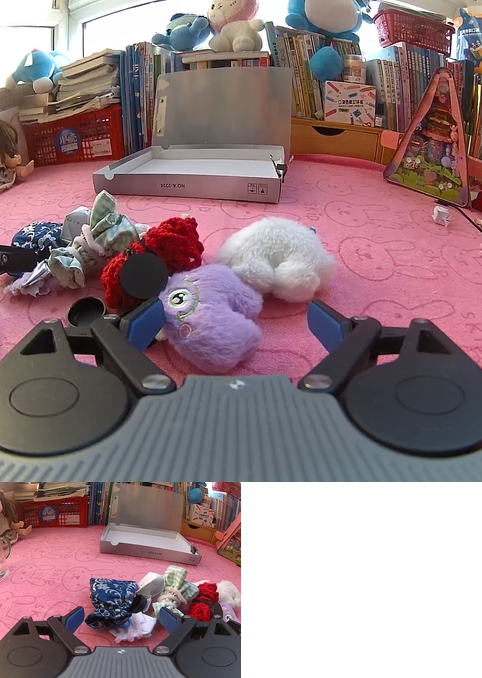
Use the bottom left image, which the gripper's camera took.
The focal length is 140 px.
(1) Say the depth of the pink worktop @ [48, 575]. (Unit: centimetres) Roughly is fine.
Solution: 26 cm
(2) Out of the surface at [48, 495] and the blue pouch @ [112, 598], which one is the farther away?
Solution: the surface at [48, 495]
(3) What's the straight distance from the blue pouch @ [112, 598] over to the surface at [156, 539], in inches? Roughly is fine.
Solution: 15 in
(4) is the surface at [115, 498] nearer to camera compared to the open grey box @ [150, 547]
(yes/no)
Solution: no
